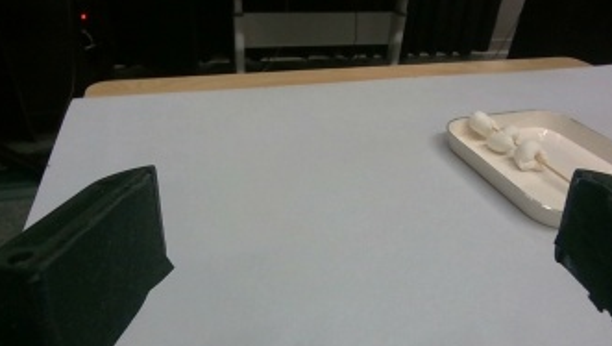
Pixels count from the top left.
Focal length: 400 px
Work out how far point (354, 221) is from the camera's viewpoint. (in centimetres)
~28.4 centimetres.
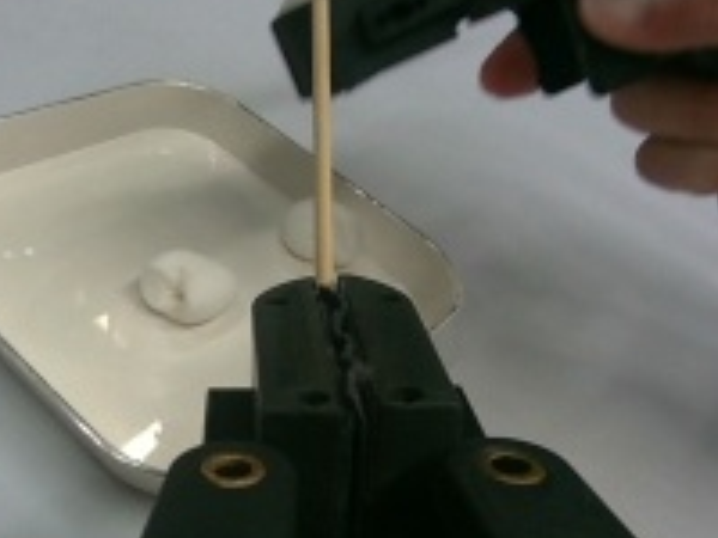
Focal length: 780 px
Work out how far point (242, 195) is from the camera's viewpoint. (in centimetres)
~29.8 centimetres.
